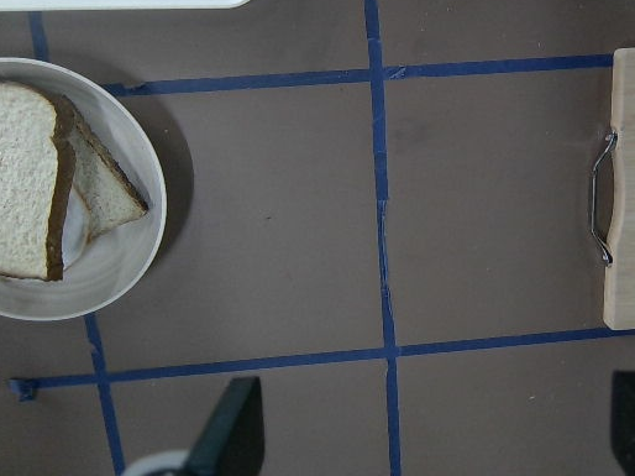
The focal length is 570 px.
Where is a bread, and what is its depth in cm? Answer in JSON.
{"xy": [32, 123], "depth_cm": 39.7}
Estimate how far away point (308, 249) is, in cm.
46.8
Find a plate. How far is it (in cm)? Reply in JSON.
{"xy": [106, 268], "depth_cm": 45.0}
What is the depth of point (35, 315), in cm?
43.8
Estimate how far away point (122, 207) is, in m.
0.431
